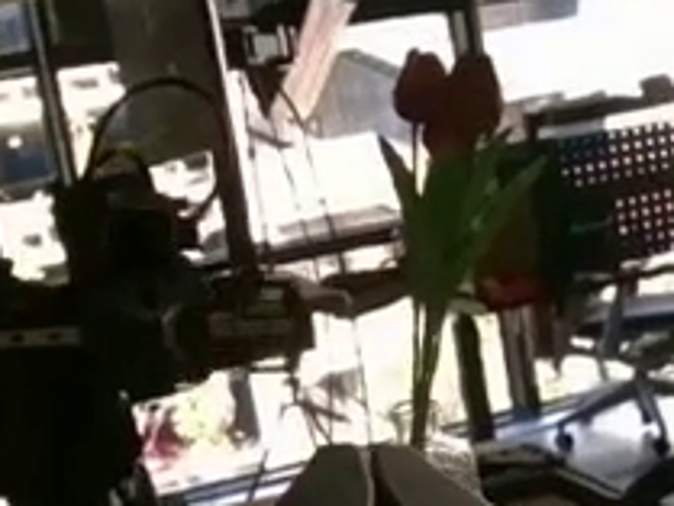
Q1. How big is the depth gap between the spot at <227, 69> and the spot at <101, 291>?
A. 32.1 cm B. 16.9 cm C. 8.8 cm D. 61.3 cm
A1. D.

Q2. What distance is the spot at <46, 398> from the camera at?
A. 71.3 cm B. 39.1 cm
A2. A.

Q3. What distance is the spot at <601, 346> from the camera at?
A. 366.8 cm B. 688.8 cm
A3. A.

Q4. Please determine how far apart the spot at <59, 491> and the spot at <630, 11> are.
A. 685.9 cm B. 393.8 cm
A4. B.

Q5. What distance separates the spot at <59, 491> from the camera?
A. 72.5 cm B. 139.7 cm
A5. A.

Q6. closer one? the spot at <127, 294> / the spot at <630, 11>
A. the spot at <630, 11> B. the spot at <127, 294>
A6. B.

